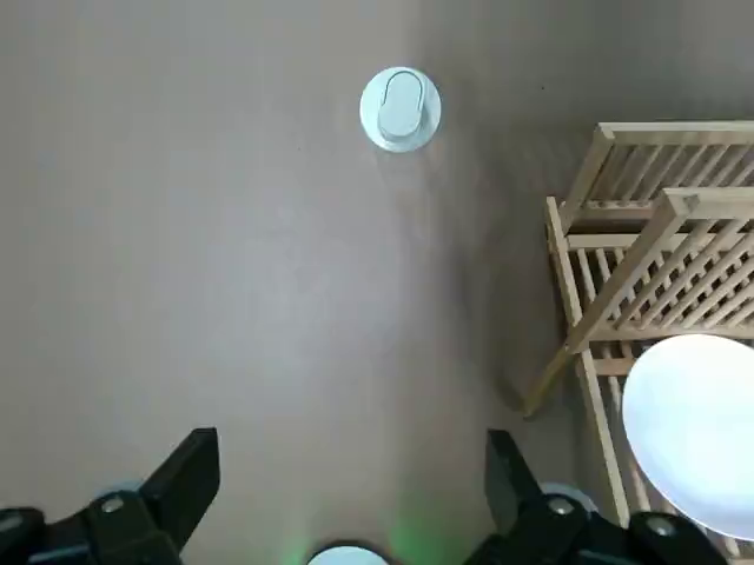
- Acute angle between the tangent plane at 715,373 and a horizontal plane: 12 deg
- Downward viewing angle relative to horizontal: 76 deg
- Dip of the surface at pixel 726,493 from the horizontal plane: 62 deg
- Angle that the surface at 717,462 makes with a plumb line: 55 deg
